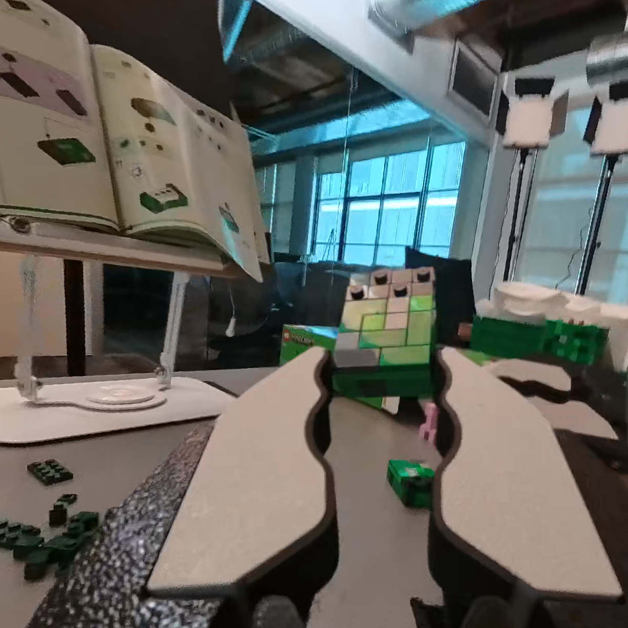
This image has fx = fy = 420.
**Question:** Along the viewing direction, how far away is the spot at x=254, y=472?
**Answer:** Estimated at 8.0 centimeters.

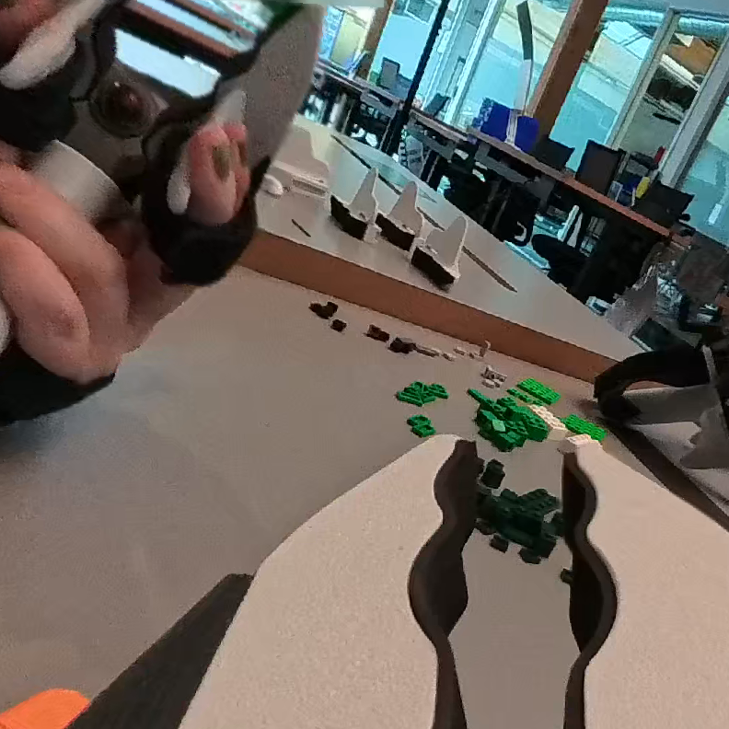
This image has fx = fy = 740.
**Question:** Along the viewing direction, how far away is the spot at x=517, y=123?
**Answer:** Estimated at 399.2 centimeters.

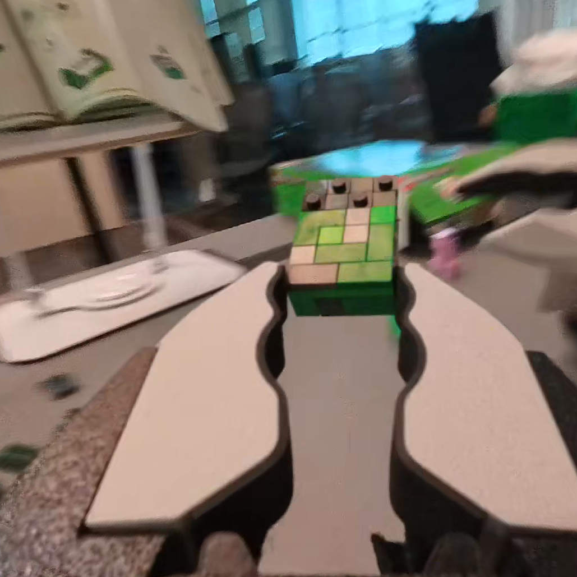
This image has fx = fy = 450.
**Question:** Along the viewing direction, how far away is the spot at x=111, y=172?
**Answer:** Estimated at 374.0 centimeters.

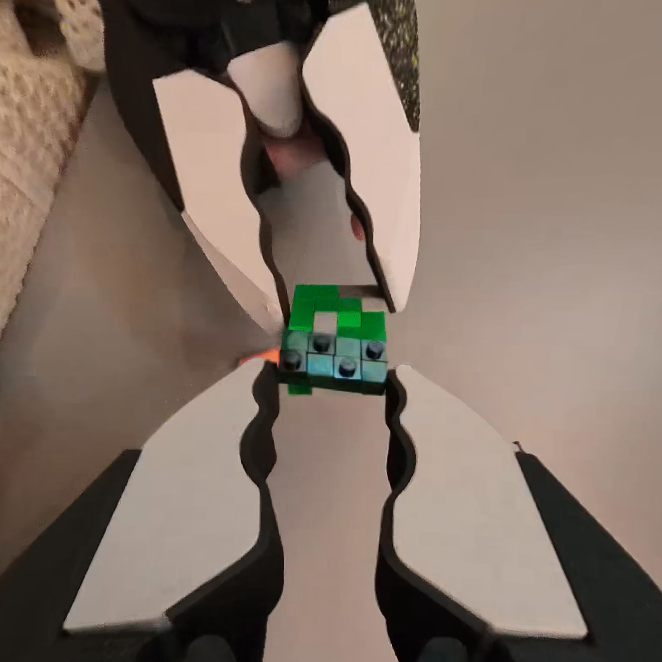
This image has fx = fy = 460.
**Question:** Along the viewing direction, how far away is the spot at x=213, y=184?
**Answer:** Estimated at 15.8 centimeters.

